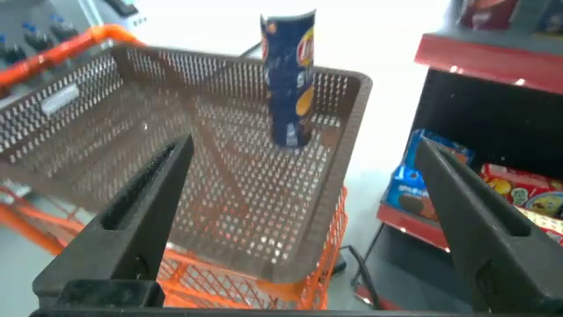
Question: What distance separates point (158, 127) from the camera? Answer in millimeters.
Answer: 513

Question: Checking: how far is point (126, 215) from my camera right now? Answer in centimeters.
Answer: 8.7

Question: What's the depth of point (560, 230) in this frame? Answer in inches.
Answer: 20.8

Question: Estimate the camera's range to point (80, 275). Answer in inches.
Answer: 2.6

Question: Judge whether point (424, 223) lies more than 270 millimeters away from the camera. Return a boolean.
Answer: True

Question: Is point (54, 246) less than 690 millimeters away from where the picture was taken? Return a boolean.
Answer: True

